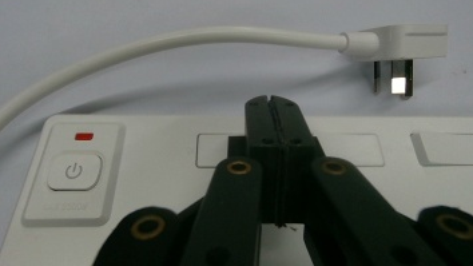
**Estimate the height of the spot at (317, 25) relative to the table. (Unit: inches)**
approximately 0.0 inches

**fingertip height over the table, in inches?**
approximately 1.2 inches

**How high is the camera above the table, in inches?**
approximately 5.2 inches

